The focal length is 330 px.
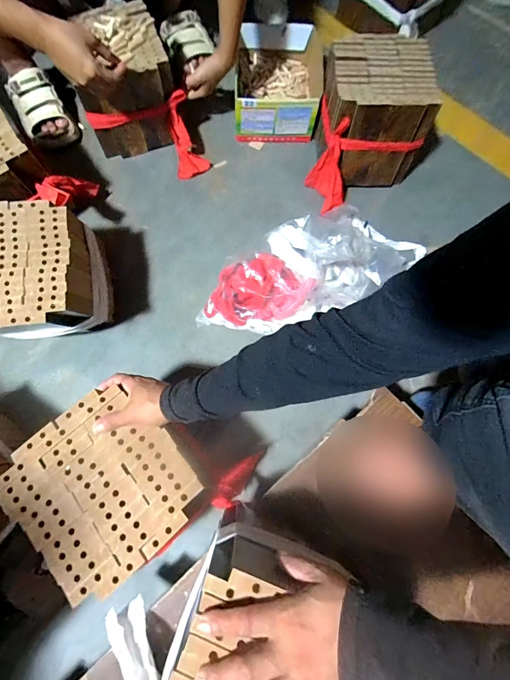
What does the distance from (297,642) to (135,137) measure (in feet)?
2.947

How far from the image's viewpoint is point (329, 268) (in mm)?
591

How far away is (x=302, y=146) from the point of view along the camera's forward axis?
2.625 feet

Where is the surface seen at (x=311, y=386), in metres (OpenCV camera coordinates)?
(0.058, 0.047, 0.355)

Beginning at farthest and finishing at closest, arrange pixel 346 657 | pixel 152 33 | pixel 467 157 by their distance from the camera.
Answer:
pixel 467 157 → pixel 152 33 → pixel 346 657

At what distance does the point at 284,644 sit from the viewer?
285 millimetres

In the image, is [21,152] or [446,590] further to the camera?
[21,152]

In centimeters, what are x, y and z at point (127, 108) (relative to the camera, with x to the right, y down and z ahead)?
(-27.4, -49.9, 66.4)

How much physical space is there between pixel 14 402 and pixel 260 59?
39.92 inches

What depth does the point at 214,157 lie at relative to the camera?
0.769 meters

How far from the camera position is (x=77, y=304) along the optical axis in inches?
19.77

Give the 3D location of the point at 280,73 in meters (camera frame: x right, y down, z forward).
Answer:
(0.064, -0.697, 0.823)

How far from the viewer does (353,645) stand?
27.4 cm

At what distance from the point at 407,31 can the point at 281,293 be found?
2.830 feet

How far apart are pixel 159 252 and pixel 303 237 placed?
313mm

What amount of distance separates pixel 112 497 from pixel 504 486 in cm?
40.5

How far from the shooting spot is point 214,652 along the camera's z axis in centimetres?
29.7

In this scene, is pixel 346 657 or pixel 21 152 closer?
pixel 346 657

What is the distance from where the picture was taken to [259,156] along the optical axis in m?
0.772

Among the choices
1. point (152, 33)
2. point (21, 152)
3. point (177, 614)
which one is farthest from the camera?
point (152, 33)

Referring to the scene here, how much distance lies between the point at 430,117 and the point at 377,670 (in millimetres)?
823

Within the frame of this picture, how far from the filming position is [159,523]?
0.408 metres

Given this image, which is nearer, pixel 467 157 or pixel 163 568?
pixel 163 568
